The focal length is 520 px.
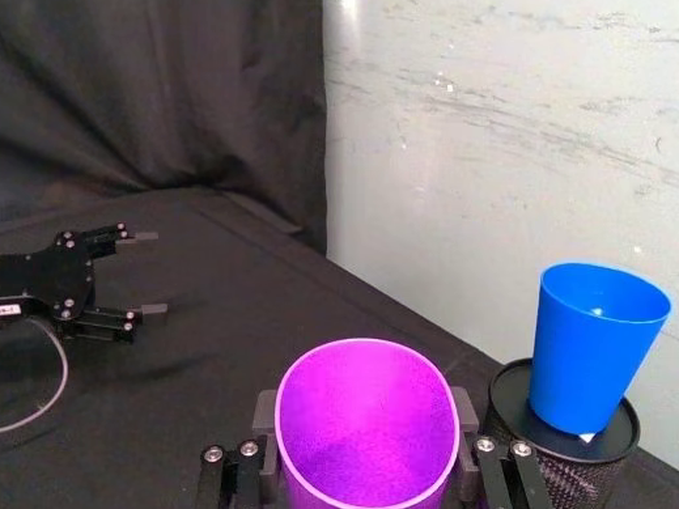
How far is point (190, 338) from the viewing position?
506 millimetres

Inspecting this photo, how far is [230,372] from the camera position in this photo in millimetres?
467

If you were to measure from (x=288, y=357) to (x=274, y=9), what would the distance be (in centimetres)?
56.2

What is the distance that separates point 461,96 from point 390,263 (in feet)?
1.174

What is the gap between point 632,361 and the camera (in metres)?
0.262

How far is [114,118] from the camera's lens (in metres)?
0.734

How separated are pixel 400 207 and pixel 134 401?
62.6 cm

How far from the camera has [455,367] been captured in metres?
0.487

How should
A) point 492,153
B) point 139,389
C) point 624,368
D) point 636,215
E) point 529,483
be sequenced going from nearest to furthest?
point 529,483
point 624,368
point 139,389
point 636,215
point 492,153

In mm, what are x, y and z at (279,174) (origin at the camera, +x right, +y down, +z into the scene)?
(-102, -136, 870)

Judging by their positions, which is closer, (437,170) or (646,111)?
(646,111)

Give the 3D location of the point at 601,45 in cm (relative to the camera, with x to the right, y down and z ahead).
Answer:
(30.5, -24.4, 59.9)

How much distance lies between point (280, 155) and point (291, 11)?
8.97 inches

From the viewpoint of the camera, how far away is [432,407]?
0.514 feet

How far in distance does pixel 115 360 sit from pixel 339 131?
68.3 centimetres

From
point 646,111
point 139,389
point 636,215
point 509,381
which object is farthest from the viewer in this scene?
point 636,215

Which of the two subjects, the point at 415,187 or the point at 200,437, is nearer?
the point at 200,437

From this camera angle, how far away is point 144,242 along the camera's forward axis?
430mm

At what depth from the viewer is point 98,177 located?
0.773 meters

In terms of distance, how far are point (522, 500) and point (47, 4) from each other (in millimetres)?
756

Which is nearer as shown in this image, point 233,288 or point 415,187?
point 233,288

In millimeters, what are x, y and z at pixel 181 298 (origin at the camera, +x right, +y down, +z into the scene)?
(-176, 49, 567)

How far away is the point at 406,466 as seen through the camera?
166 millimetres
